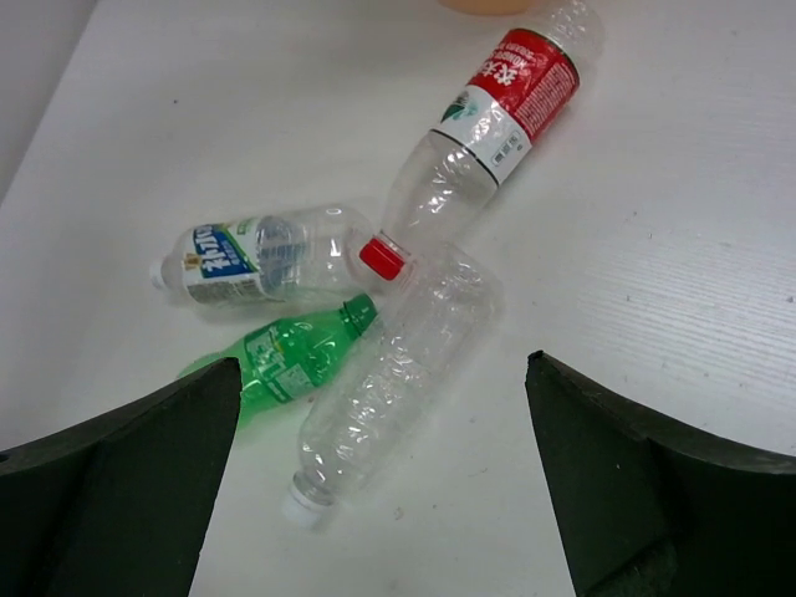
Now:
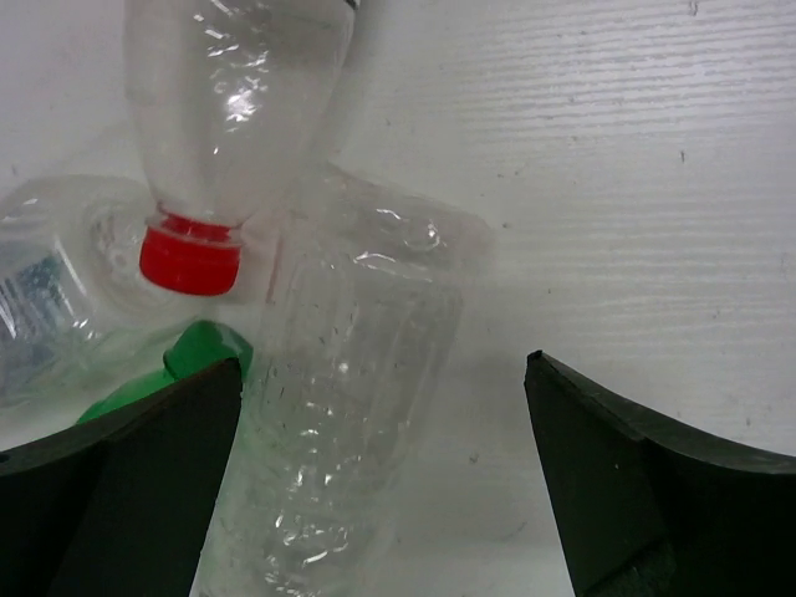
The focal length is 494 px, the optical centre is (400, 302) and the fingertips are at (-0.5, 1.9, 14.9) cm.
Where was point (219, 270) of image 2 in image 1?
[393, 268]
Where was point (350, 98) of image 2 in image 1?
[480, 221]
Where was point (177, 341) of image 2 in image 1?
[352, 298]
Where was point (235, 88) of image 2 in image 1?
[434, 199]
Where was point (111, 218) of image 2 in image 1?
[356, 231]
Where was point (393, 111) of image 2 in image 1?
[498, 234]
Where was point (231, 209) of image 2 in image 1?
[407, 247]
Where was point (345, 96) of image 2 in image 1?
[479, 219]
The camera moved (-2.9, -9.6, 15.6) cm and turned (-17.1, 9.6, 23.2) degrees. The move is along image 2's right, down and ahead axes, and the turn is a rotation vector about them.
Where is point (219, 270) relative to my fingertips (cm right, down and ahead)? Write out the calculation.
Same point in image 1: (393, 268)
Lens distortion: small
Corrected for the turn = (393, 268) rotated by (17.1, -9.6, -23.2) degrees = (262, 138)
Disparity in y = 138 - 270 = -132 px
Pixels from centre = 138 - 302 = -164 px
Depth = (focal length * move down - pixels from centre * move ahead) / disparity = (494 * (-9.6) - (-164) * 15.6) / (-132) = (-4742.4 - (-2558.4)) / (-132) = -2184 / (-132) = 16.5 cm
Right of the camera = (x - centre x) * depth / focal length = (219 - 400) * 16.5 / 494 = -6.0 cm
Down from the camera = (y - centre y) * depth / focal length = (270 - 302) * 16.5 / 494 = -1.1 cm
Offset = (right, down, depth) - fingertips = (-6.0, -1.1, 16.5) - (-0.5, 1.9, 14.9) = (-5.5, -3.0, 1.6) cm
Between the fingers? no
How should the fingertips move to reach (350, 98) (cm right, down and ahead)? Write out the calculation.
Same point in image 1: (480, 221)
Lens distortion: small
Corrected for the turn = (480, 221) rotated by (17.1, -9.6, -23.2) degrees = (328, 51)
Disparity in y = 51 - 98 = -47 px
Pixels from centre = 51 - 302 = -251 px
Depth = (focal length * move down - pixels from centre * move ahead) / disparity = (494 * (-9.6) - (-251) * 15.6) / (-47) = (-4742.4 - (-3915.6)) / (-47) = -826.8 / (-47) = 17.6 cm
Right of the camera = (x - centre x) * depth / focal length = (350 - 400) * 17.6 / 494 = -1.8 cm
Down from the camera = (y - centre y) * depth / focal length = (98 - 302) * 17.6 / 494 = -7.3 cm
Offset = (right, down, depth) - fingertips = (-1.8, -7.3, 17.6) - (-0.5, 1.9, 14.9) = (-1.3, -9.2, 2.7) cm
Between the fingers? no
